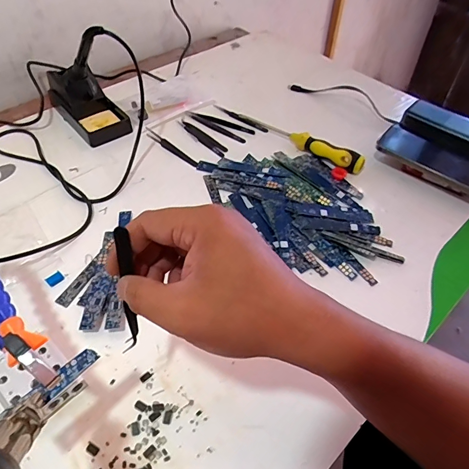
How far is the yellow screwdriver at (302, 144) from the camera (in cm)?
57.4
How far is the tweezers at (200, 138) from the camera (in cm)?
59.3
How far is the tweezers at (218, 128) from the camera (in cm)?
61.6
